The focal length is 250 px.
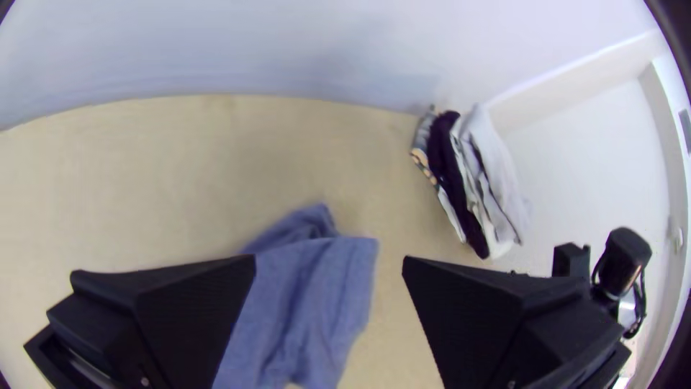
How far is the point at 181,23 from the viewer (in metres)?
0.209

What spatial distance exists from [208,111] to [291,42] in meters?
0.169

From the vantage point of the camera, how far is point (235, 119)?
276 millimetres

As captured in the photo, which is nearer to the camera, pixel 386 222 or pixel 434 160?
pixel 386 222

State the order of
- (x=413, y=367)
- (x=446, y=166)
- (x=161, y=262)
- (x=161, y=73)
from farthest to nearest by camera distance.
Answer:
1. (x=446, y=166)
2. (x=413, y=367)
3. (x=161, y=73)
4. (x=161, y=262)

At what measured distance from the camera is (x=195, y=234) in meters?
0.221

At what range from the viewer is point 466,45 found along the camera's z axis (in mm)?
393

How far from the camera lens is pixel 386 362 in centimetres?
30.2

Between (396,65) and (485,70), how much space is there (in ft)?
0.994

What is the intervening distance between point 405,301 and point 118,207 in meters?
0.398

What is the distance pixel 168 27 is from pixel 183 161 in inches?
7.13

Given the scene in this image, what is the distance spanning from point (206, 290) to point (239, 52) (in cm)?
35.4

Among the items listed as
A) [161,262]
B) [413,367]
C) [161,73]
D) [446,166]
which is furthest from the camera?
[446,166]

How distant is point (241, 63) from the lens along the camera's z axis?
0.328 meters

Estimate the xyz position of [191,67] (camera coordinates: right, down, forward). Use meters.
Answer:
(-0.204, -0.196, 0.291)

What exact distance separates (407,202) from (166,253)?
36.1 centimetres

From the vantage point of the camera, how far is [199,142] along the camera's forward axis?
0.245 metres

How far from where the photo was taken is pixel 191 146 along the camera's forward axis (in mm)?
239

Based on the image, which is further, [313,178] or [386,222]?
[386,222]

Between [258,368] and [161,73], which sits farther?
[161,73]

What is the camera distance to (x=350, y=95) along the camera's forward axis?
0.515 metres

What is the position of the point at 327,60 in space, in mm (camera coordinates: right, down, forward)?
(-2, -240, 384)

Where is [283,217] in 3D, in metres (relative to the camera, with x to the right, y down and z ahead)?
(-0.050, 0.021, 0.279)
